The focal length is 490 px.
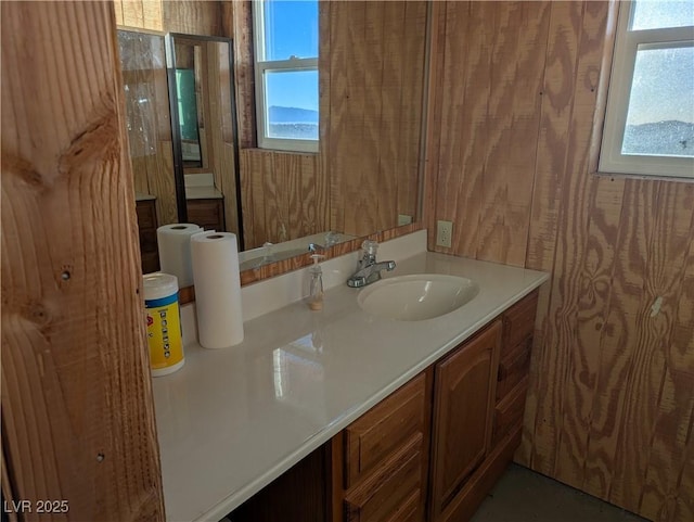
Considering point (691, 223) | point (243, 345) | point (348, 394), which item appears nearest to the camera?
point (348, 394)

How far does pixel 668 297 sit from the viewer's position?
160 centimetres

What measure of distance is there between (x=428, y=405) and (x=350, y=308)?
378 mm

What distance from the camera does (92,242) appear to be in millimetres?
438

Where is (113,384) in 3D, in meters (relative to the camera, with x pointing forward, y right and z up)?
(0.48, -0.23, -0.12)

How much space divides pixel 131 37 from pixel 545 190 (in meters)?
1.39

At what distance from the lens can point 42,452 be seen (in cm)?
43

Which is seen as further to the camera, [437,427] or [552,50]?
[552,50]

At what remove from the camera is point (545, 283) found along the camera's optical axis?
183 centimetres

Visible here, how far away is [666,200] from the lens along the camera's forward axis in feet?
5.07

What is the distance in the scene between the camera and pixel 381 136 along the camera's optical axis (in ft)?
6.32

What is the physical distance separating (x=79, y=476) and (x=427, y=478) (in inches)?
42.7

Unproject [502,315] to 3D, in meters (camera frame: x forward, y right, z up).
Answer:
(1.59, 0.50, -0.17)

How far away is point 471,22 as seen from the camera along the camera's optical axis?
5.91 feet

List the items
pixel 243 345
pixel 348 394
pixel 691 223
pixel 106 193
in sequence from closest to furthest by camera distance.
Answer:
pixel 106 193
pixel 348 394
pixel 243 345
pixel 691 223

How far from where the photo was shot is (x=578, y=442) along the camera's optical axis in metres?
1.90

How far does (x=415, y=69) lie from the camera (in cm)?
192

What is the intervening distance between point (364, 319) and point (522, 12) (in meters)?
1.20

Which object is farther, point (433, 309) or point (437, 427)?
point (433, 309)

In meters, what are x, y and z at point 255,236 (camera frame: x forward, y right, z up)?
(1.45, -0.27, 0.07)

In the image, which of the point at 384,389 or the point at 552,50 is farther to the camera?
the point at 552,50

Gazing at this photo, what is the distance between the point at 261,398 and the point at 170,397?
19cm

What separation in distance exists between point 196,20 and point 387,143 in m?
0.90
